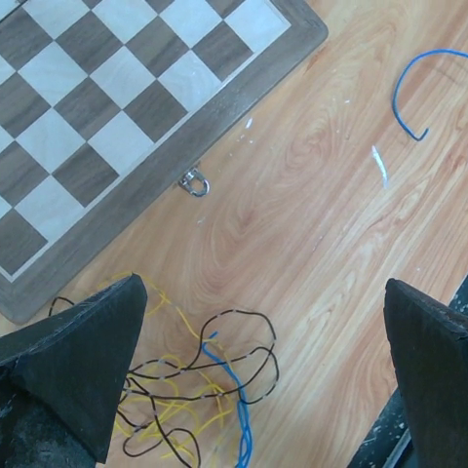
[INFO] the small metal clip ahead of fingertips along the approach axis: 14.1 centimetres
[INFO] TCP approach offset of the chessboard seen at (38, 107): 14.9 centimetres
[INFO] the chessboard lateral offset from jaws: left by 14.3 centimetres
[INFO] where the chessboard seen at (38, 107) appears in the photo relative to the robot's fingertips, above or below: above
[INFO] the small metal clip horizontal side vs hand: left
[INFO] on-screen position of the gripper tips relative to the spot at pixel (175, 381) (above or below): above
